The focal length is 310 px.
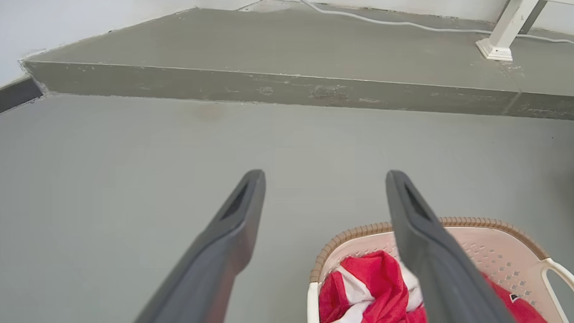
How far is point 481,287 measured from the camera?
0.061 meters

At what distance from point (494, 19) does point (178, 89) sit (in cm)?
89.1

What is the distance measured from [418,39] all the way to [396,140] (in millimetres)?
307

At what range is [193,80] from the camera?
0.625 metres

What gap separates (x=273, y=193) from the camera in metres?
0.525

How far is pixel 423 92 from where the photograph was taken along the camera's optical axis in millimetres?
630

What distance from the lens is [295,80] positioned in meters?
0.617

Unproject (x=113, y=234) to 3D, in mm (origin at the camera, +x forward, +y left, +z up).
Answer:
(474, 258, -109)

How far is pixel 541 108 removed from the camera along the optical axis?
0.655 meters

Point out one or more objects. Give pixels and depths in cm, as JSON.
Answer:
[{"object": "white railing", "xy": [514, 17], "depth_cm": 63.0}, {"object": "grey painted floor", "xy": [72, 198], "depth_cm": 50.9}, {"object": "raised step", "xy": [290, 47], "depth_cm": 67.4}]

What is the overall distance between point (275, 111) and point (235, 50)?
154 mm

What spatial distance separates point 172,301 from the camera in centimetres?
6.4

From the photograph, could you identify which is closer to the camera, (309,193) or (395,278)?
(395,278)

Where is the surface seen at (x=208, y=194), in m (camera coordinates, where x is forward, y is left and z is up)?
(0.522, 0.129, -0.055)

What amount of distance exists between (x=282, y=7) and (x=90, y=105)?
1.632 feet

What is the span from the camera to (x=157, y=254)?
1.501ft

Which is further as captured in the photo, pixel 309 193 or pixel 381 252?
pixel 309 193

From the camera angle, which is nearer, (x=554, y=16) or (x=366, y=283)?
(x=366, y=283)
